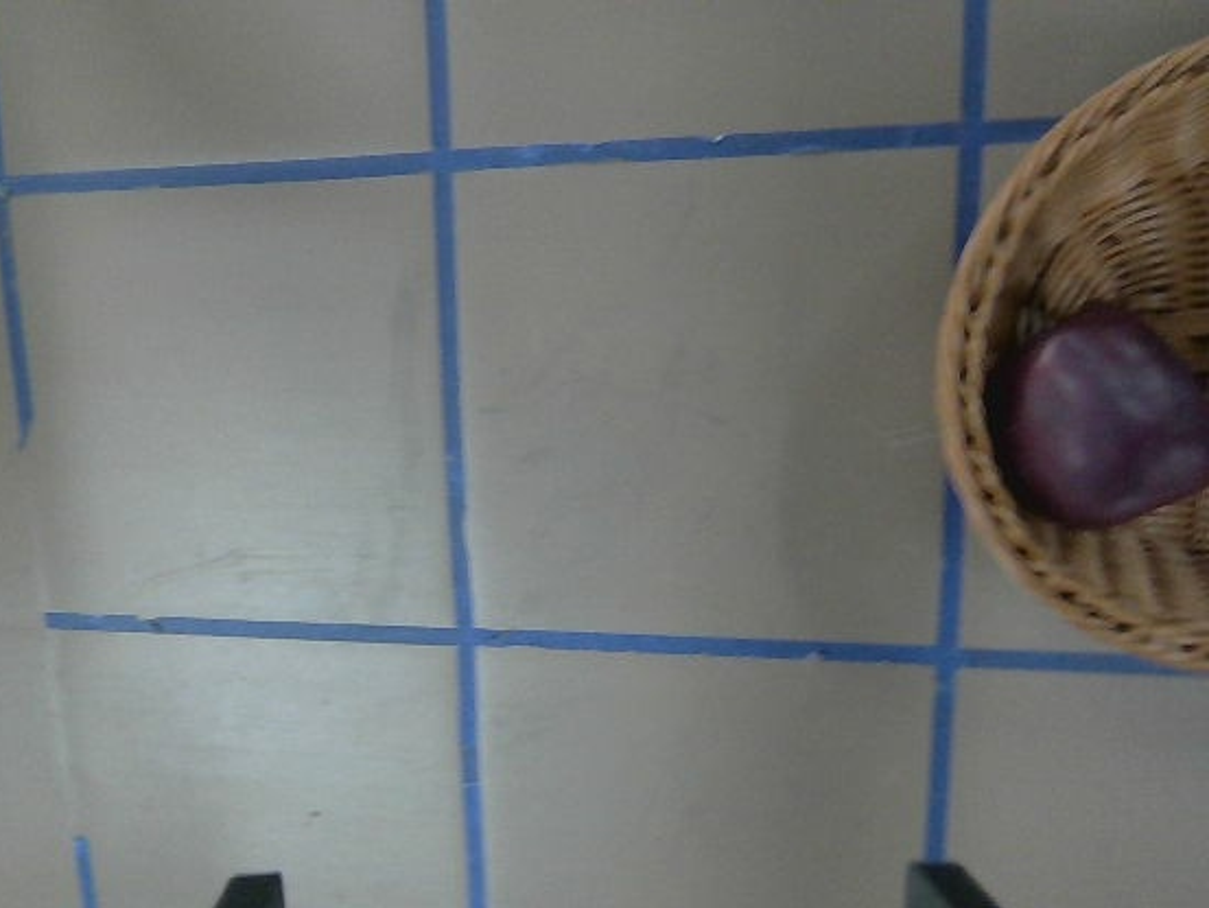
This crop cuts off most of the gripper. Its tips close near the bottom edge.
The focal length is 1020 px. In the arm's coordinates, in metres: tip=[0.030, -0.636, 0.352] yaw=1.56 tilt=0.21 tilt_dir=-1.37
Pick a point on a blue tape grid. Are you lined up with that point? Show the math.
Blue tape grid: pixel (973, 132)
Spot straight below the gripper: (683, 533)
Gap right in the picture: about 0.124 m
Gap up in the picture: about 0.177 m
Picture right, in the arm's axes = (cos(yaw), sin(yaw)) = (cos(1.56), sin(1.56)) = (0.011, 1.000)
Picture up, in the arm's axes = (-sin(yaw), cos(yaw)) = (-1.000, 0.011)
Move = gap right * picture right + gap up * picture up = 0.124 * (0.011, 1.000) + 0.177 * (-1.000, 0.011) = (-0.176, 0.126) m
Target = tip + move = (0.030, -0.636) + (-0.176, 0.126) = (-0.146, -0.510) m
Length of the move = sqrt((-0.176)^2 + 0.126^2) = 0.216 m
Lined up (within 0.02 m)? 0.216 >= 0.02, so no
